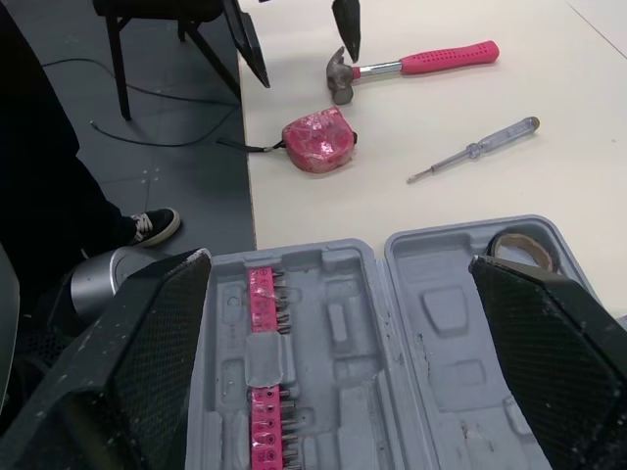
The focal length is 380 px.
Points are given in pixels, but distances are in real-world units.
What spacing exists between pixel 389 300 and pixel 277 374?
8.1cm

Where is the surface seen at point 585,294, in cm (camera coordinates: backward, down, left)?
(-6.9, 1.0, -5.0)

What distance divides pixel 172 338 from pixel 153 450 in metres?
0.02

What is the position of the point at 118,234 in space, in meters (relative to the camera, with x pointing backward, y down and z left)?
(-1.024, -0.012, 0.532)

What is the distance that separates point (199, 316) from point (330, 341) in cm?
16.0

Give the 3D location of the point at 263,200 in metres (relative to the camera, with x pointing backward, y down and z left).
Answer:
(-0.316, -0.032, 0.043)

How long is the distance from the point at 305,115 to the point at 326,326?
8.55 inches

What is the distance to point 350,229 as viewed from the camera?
29.4cm

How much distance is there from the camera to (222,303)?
261 mm

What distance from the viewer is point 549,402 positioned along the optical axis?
2.78 inches

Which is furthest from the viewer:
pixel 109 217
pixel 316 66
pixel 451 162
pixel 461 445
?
pixel 109 217

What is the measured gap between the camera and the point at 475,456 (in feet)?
0.66

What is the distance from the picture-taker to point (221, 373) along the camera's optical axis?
0.24 m

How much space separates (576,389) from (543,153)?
31.8 centimetres

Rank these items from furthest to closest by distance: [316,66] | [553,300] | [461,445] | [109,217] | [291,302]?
[109,217] > [316,66] > [291,302] > [461,445] > [553,300]

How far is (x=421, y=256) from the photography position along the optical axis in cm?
27.2

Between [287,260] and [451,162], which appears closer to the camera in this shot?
[287,260]

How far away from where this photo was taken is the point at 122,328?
2.41 inches

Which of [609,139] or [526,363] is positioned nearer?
[526,363]

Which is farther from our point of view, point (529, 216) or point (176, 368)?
point (529, 216)

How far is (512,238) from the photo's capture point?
263 millimetres

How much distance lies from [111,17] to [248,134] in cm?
116.3

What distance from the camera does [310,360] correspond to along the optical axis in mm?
236
